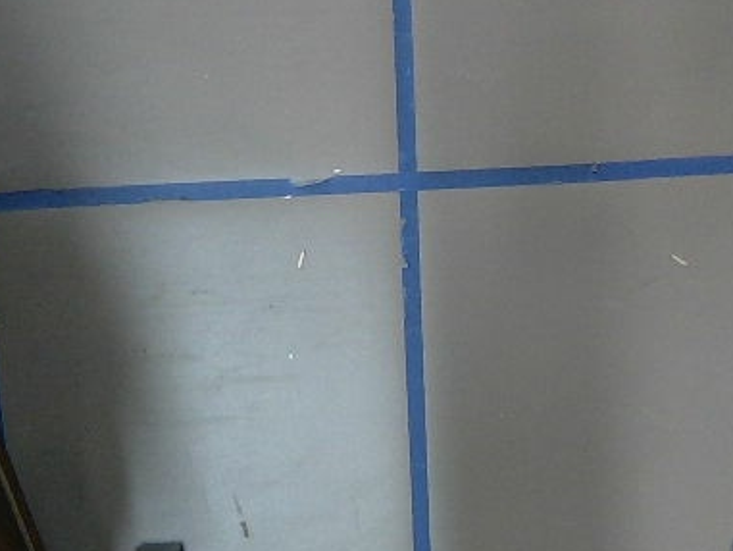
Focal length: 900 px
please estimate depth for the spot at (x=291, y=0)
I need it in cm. 48.0
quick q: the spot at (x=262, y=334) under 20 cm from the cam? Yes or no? No
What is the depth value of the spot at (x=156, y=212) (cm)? 49.4
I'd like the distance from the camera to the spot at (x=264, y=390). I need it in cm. 50.2
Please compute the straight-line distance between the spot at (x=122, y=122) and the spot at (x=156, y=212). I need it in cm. 5.0
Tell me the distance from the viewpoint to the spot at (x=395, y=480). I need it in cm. 50.4
